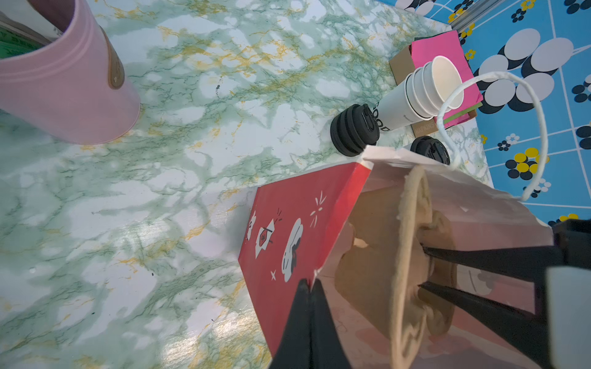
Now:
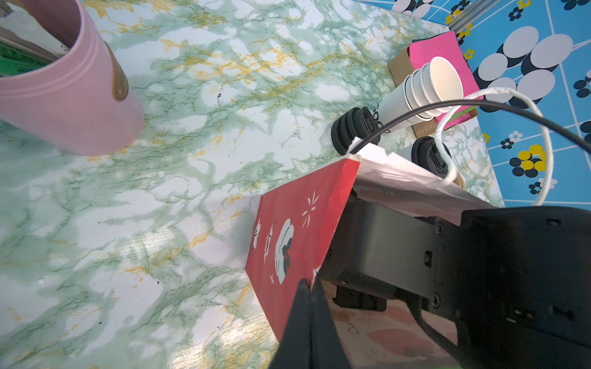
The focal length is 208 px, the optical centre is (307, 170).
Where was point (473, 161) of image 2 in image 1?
[470, 162]
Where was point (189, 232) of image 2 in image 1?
[184, 225]
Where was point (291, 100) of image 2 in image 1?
[291, 94]
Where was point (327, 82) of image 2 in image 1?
[327, 77]
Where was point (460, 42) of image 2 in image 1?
[462, 42]
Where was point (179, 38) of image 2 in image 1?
[178, 26]
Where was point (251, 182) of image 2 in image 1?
[248, 176]
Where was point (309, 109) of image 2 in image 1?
[309, 104]
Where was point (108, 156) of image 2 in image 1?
[103, 146]
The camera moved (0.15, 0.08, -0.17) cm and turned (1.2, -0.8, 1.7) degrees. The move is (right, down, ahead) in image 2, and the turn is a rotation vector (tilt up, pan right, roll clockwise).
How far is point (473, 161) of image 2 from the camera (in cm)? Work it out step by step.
In image 1: (470, 162)
Lens distortion: small
Corrected for the turn = (470, 162) rotated by (-1.2, 0.8, -1.7) degrees = (474, 161)
Shift in x = 474 - 473 = 1 px, too small to triangulate
Depth ≈ 62.2 cm
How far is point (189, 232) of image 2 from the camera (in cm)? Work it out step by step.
In image 1: (184, 225)
Lens distortion: small
Corrected for the turn = (184, 225) rotated by (-1.2, 0.8, -1.7) degrees = (189, 233)
Shift in y = 233 - 232 = 1 px, too small to triangulate
Depth ≈ 29.1 cm
